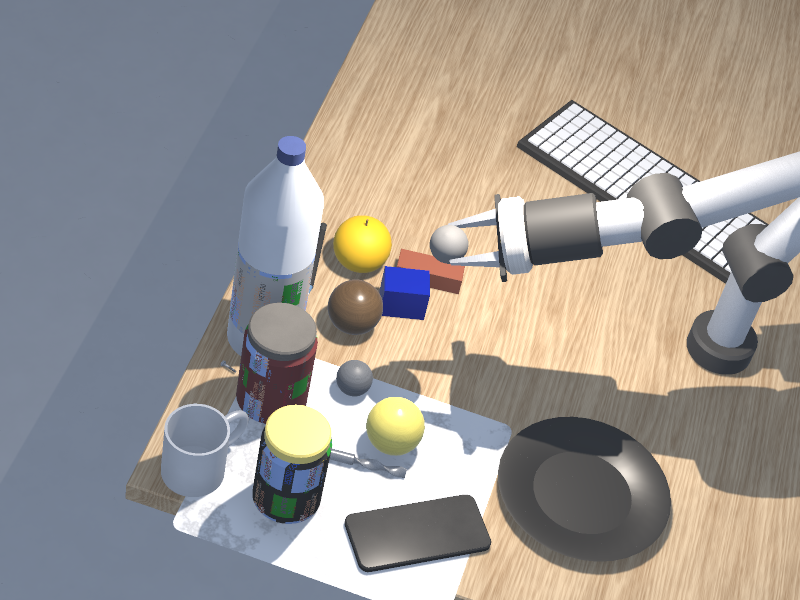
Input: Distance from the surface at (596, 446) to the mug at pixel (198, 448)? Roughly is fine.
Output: 0.5 m
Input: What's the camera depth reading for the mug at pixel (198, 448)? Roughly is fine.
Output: 1.9 m
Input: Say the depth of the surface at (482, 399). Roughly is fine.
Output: 2.0 m
